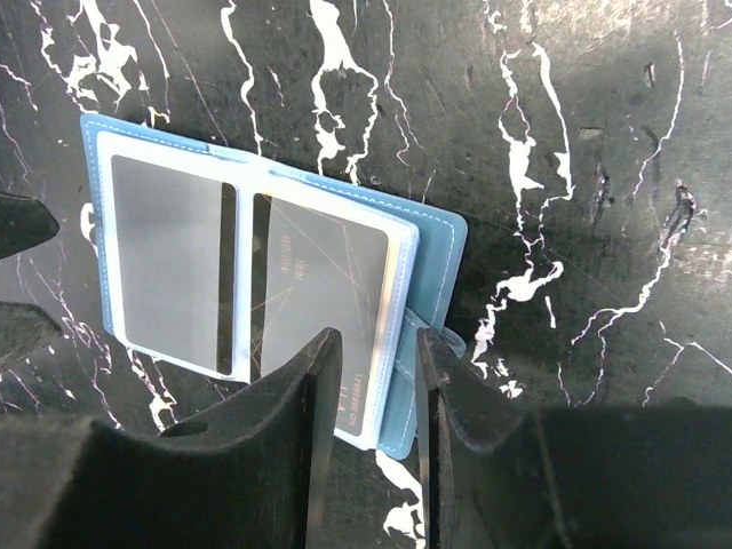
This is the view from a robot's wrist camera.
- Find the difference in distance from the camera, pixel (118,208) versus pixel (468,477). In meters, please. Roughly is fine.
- 0.14 metres
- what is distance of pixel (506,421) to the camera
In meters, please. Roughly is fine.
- 0.07 metres
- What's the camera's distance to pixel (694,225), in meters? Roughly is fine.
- 0.13 metres
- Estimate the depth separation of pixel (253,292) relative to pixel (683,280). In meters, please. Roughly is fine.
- 0.06 metres
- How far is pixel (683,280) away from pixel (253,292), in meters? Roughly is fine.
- 0.15 metres
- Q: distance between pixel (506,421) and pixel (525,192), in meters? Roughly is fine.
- 0.09 metres
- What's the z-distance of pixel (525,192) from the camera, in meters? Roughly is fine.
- 0.15 metres
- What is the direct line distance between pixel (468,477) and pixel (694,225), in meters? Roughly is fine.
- 0.11 metres
